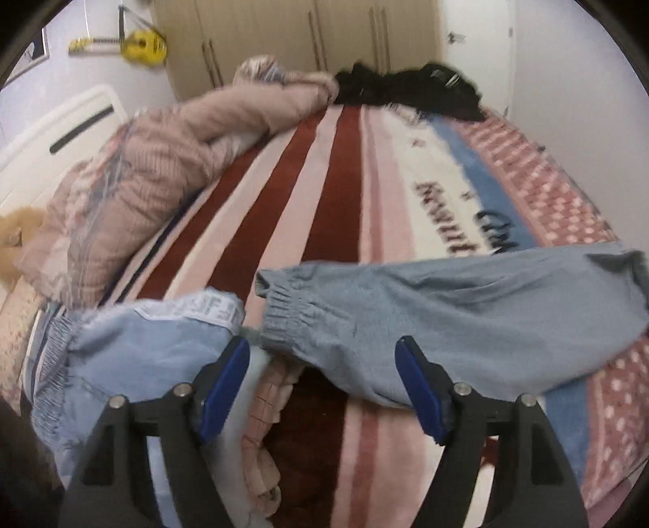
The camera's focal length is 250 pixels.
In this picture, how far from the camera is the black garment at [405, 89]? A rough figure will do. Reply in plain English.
Seen from the camera, the black garment at [405, 89] lies at a depth of 27 inches.
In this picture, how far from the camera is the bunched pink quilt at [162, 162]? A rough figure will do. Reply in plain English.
Seen from the camera, the bunched pink quilt at [162, 162] lies at a depth of 17 inches.
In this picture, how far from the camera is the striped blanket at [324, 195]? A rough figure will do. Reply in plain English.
Seen from the camera, the striped blanket at [324, 195] lies at a depth of 17 inches.
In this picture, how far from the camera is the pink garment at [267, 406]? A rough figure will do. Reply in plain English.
Seen from the camera, the pink garment at [267, 406] lies at a depth of 7 inches.
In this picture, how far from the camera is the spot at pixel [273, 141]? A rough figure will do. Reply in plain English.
Seen from the camera, the spot at pixel [273, 141] lies at a depth of 26 inches.
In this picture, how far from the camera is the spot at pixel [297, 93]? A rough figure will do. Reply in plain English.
Seen from the camera, the spot at pixel [297, 93] lies at a depth of 27 inches.
